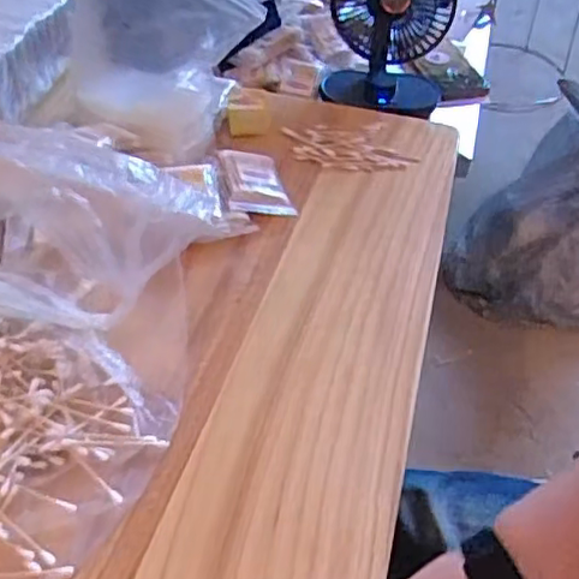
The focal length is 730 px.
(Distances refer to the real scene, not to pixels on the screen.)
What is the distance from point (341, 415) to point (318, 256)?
0.167 m

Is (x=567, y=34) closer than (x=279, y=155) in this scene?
No

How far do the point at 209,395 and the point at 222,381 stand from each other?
0.055 ft

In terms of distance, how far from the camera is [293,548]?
476mm

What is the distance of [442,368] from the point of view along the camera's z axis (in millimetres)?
1218

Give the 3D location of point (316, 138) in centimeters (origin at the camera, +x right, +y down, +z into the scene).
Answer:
(2.9, -16.4, 78.4)

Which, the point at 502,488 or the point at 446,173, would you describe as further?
the point at 446,173

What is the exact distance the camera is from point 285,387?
566 millimetres

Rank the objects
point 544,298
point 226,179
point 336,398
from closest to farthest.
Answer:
point 336,398 → point 226,179 → point 544,298

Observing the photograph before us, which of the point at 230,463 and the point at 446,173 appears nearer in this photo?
the point at 230,463

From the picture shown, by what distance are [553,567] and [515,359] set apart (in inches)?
35.45

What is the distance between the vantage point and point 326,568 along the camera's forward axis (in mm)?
466

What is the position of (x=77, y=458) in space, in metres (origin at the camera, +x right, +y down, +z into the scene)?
(-0.143, 0.114, 0.513)

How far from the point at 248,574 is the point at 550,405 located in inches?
32.88

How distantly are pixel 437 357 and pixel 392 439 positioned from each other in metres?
0.713

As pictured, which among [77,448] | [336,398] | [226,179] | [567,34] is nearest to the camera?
[77,448]

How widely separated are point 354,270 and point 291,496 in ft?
0.745

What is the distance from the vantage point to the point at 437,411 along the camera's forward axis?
1155 millimetres

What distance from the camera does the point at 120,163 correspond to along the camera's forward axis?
1.750ft

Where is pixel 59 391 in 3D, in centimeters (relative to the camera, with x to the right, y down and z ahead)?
(-17.0, 7.5, 56.2)

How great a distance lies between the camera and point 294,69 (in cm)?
91.3

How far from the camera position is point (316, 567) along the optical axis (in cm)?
46.7

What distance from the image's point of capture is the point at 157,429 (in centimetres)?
53.3
